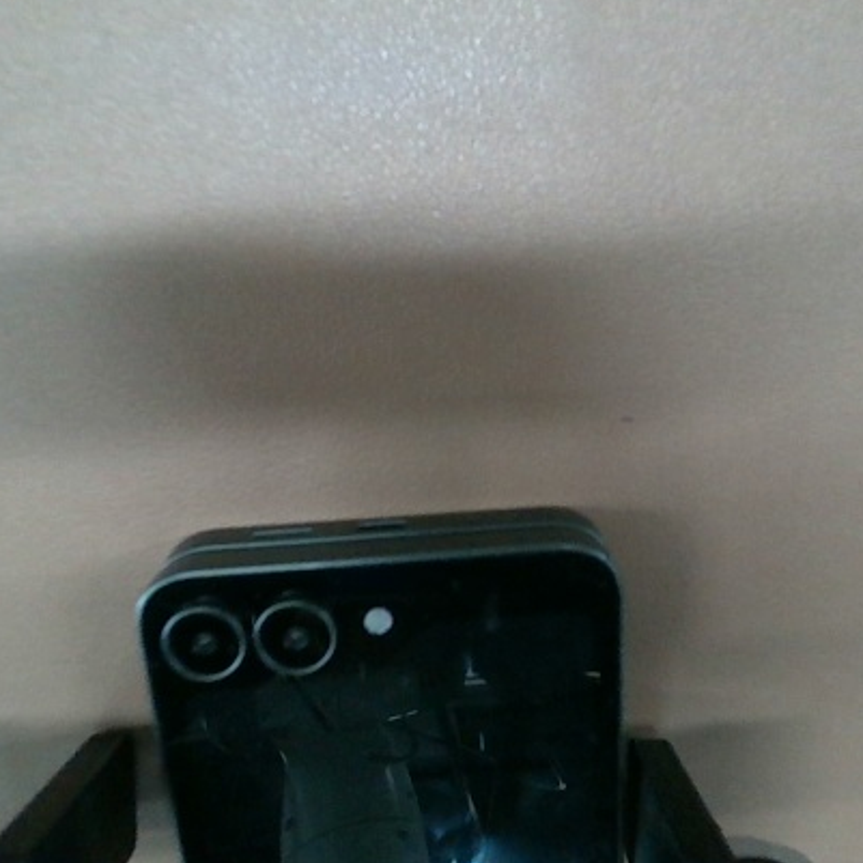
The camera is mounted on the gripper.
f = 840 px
Question: Tell me the horizontal and vertical moves to align the end effector with the folded phone at column 386, row 756. Measure in mm.
Answer: right 3mm / up 17mm

Question: depth from camera for the folded phone at column 386, row 756
Measure in mm.
Answer: 129mm

